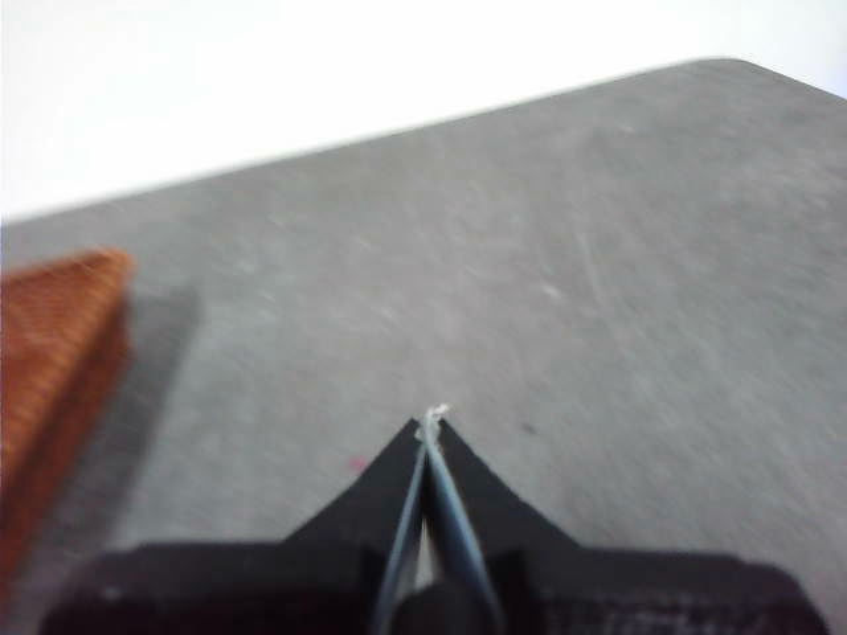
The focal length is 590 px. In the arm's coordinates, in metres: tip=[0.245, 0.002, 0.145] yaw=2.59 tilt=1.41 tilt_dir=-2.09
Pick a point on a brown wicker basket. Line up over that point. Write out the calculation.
Brown wicker basket: pixel (62, 304)
Going straight down, the gripper lands: below the image
Offset right in the image ≈ -0.277 m
Offset up in the image ≈ 0.267 m
Image right, in the arm's axes = (cos(yaw), sin(yaw)) = (cos(2.59), sin(2.59)) = (-0.852, 0.524)
Image up, in the arm's axes = (-sin(yaw), cos(yaw)) = (-0.524, -0.852)
Move = offset right * image right + offset up * image up = -0.277 * (-0.852, 0.524) + 0.267 * (-0.524, -0.852) = (0.096, -0.373) m
Goal = tip + move = (0.245, 0.002) + (0.096, -0.373) = (0.341, -0.371) m
Length of the move = sqrt(0.096^2 + (-0.373)^2) = 0.385 m
Lined up already (within 0.02 m)? 0.385 >= 0.02, so no
